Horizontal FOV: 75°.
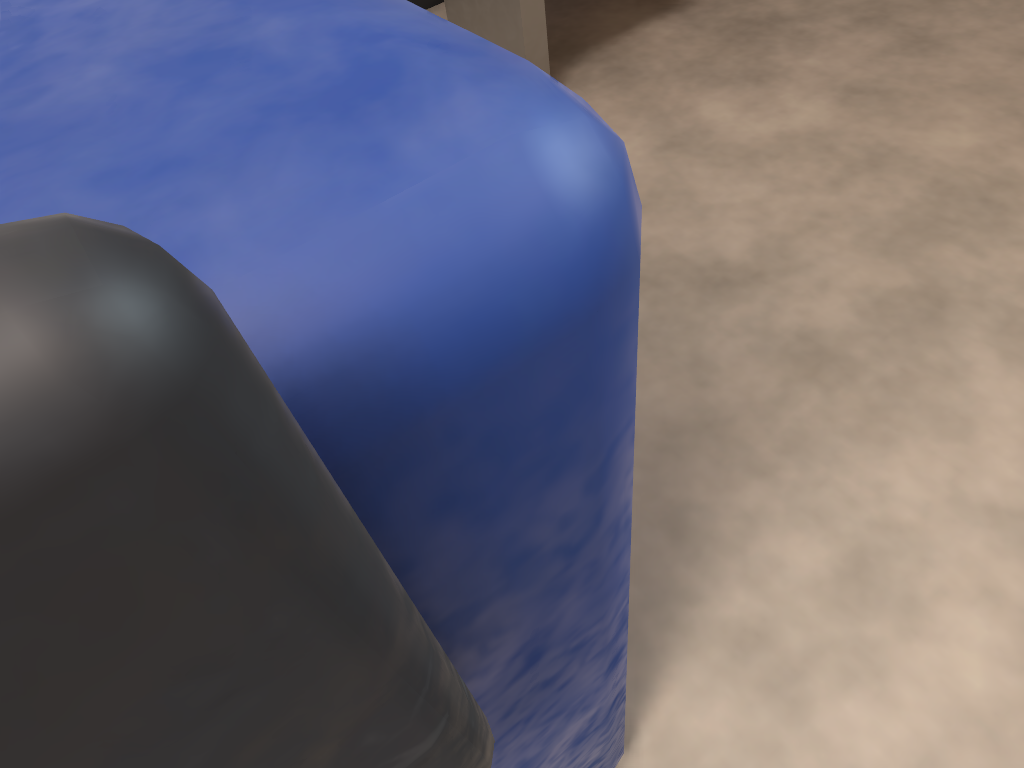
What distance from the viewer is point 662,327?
4.573 ft

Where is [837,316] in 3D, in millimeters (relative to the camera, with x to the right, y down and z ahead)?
(660, -137, 1354)

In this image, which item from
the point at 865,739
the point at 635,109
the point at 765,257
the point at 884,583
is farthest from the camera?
the point at 635,109

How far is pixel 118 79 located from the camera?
221 mm

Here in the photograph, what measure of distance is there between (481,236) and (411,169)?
0.03 metres

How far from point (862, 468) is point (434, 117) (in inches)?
45.48

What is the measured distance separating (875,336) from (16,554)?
1458 mm

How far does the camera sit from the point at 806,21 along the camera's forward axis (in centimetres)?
213.4

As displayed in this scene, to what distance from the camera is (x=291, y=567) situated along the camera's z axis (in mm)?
116

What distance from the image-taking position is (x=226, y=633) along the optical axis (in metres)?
0.11

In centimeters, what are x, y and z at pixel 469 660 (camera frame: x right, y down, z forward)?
(-2.0, 13.1, 31.6)

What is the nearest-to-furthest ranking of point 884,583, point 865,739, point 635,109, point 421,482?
point 421,482, point 865,739, point 884,583, point 635,109

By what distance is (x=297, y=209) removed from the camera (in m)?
0.17

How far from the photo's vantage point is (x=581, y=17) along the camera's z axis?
2351mm

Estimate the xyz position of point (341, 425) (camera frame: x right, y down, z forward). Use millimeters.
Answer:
(-44, 11, 174)

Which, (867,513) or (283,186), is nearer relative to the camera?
(283,186)

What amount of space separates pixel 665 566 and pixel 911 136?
1.35 m

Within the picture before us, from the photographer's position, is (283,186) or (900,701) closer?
(283,186)

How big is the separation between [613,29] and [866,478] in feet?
5.88

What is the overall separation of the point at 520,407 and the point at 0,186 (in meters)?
0.16

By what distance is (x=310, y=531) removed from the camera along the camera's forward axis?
0.12 meters

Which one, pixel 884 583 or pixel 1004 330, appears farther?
pixel 1004 330

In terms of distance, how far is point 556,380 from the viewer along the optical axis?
0.22 meters
